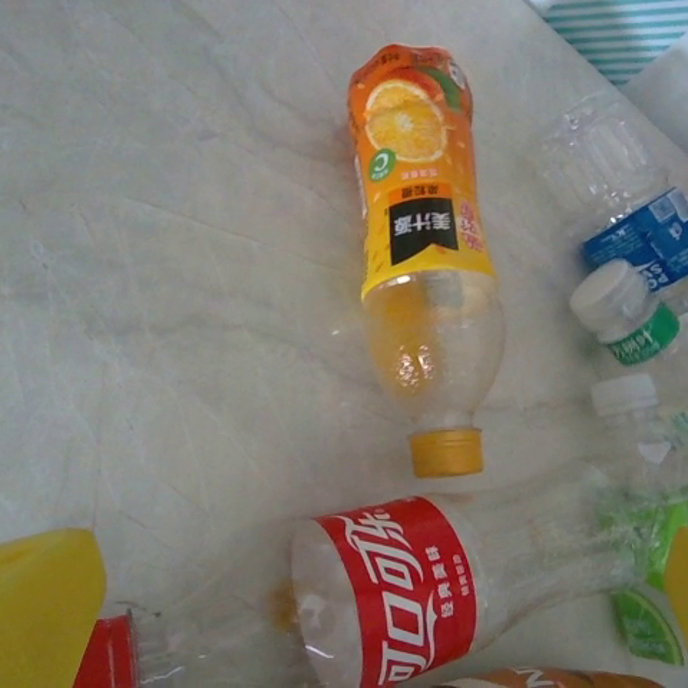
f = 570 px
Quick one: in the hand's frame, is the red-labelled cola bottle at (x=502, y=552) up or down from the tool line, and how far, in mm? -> You'd move 92 mm down.
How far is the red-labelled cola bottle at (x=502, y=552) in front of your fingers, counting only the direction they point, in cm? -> 8.9 cm ahead.
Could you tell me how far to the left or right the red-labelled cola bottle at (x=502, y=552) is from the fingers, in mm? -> 46 mm right, more or less.
